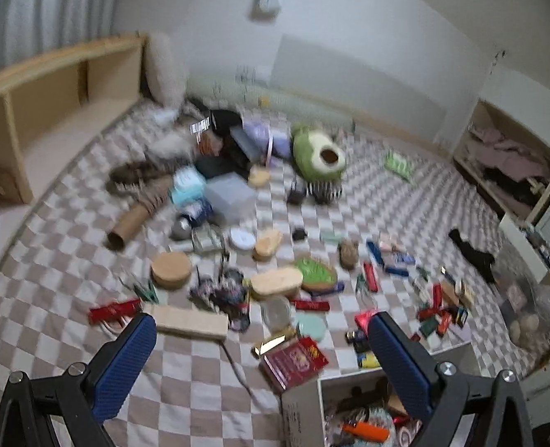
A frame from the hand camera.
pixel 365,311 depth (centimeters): 45.4
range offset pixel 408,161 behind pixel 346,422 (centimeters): 97.5
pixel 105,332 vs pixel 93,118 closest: pixel 105,332
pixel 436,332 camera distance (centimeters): 44.8
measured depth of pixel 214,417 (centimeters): 24.0
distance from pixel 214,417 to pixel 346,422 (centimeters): 17.2
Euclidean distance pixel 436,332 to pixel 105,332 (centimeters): 63.1
